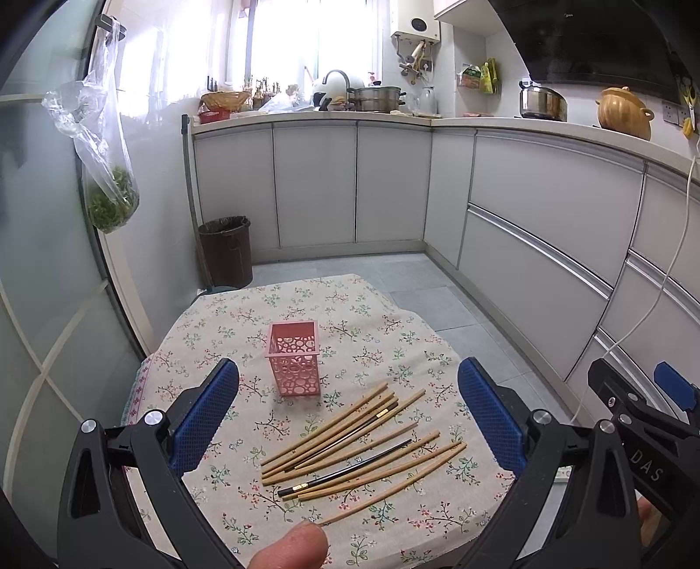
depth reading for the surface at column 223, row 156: 1083 mm.
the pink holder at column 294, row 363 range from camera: 369 mm.
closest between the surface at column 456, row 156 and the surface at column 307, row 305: The surface at column 307, row 305.
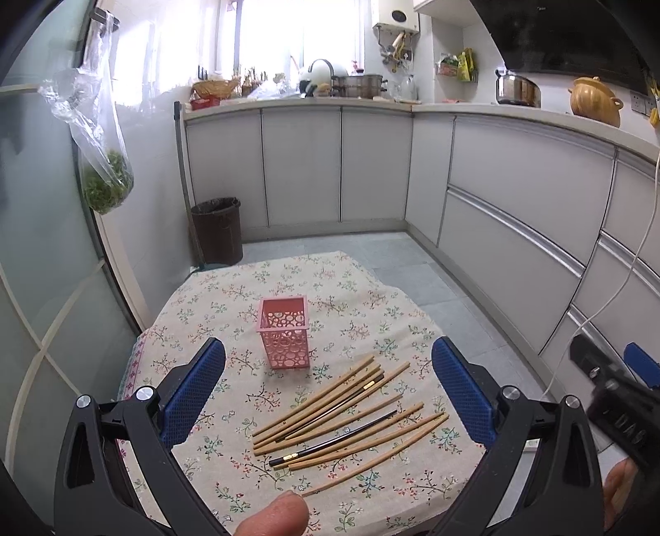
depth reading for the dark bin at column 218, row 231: 1067 mm.
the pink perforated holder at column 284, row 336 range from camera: 363 mm.
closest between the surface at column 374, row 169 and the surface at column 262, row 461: The surface at column 262, row 461.
